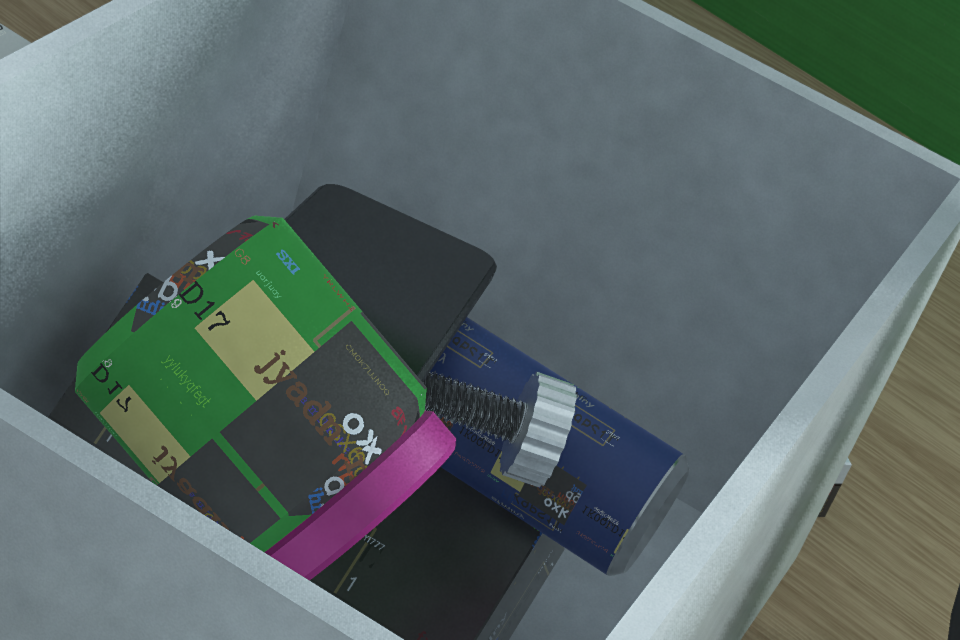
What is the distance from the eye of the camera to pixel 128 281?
2.965 feet

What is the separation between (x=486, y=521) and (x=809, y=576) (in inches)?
9.12

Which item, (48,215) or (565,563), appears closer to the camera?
(48,215)

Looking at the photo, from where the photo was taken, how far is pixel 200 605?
0.59m

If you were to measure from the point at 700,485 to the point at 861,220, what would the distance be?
0.17 metres

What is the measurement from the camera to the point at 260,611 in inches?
22.95

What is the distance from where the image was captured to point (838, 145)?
2.879ft

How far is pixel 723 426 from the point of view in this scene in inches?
38.09

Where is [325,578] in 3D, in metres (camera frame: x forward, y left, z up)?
(0.814, 0.059, -0.099)

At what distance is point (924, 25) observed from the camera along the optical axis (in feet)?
4.29

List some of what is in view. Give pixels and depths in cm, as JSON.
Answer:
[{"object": "jar", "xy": [266, 399], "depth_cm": 61.8}]

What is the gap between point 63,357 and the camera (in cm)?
88.5

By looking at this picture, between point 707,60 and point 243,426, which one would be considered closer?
point 243,426

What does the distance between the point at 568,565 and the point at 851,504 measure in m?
0.17

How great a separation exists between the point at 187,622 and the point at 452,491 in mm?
232

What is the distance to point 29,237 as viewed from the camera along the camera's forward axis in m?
0.80

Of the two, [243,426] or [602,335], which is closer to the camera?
[243,426]

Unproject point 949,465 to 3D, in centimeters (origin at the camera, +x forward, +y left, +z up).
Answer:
(108.3, -23.9, -7.4)
